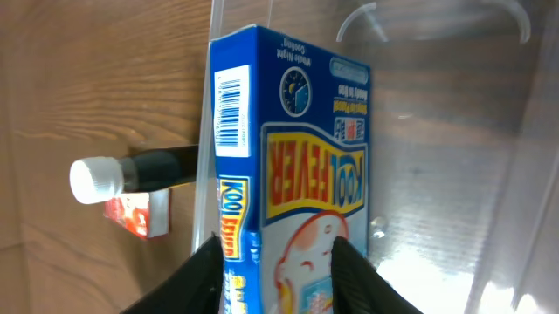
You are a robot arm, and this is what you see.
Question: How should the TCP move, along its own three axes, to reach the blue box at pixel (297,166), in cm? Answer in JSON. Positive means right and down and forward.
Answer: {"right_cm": 0.9, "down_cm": -1.7, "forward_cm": 3.7}

